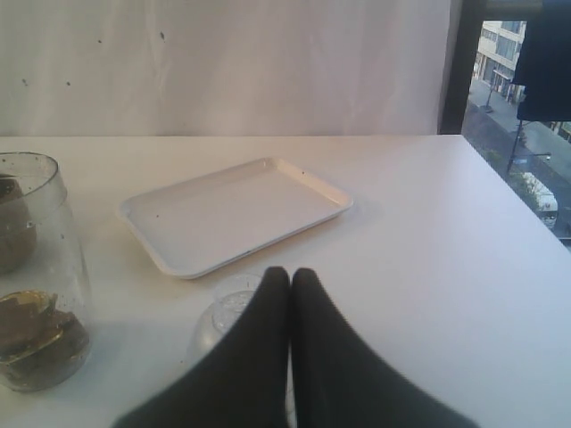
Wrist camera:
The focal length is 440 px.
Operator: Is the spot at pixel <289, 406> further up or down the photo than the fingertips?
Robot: down
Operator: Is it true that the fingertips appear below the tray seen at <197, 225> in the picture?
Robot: yes
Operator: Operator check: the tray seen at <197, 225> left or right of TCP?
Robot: left
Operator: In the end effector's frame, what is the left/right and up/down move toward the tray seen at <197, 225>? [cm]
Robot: 10 left; 13 down
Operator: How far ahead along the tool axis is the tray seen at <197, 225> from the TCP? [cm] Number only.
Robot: 36
